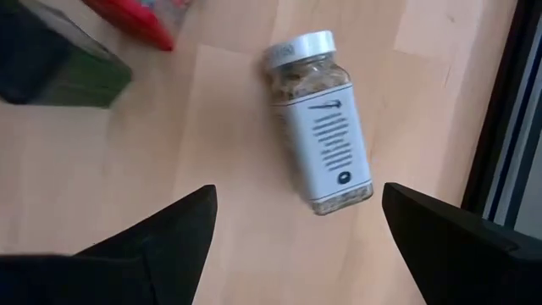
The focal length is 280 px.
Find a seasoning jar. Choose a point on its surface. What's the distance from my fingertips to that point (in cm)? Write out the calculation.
Where the fingertips would meet: at (296, 198), depth: about 10.9 cm
Seasoning jar: at (313, 105), depth: about 15.8 cm
Ahead = object depth - fingertip depth = 15.8 - 10.9 = 4.9 cm
Right of the fingertips: about 1.5 cm
Down from the fingertips: about -4.5 cm
Straight-line distance = sqrt(ahead^2 + right^2 + down^2) = sqrt(4.9^2 + 1.5^2 + (-4.5)^2) = 6.8 cm
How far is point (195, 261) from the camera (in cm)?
8.8
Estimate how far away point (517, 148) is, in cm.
22.6
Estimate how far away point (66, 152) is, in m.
0.172
